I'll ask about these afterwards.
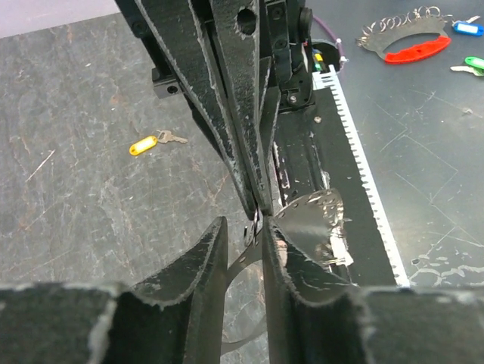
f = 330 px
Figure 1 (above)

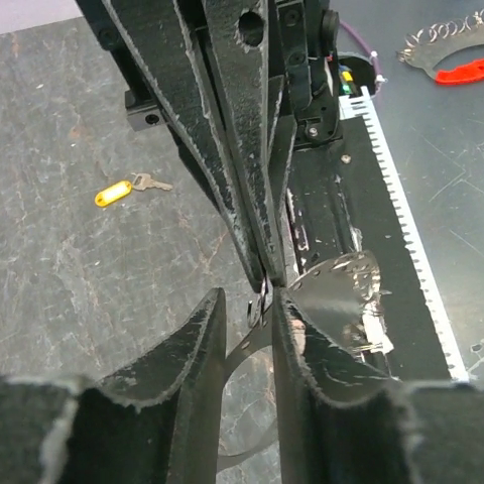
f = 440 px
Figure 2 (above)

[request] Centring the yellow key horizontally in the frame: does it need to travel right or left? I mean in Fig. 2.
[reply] right
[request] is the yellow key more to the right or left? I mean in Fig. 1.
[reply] left
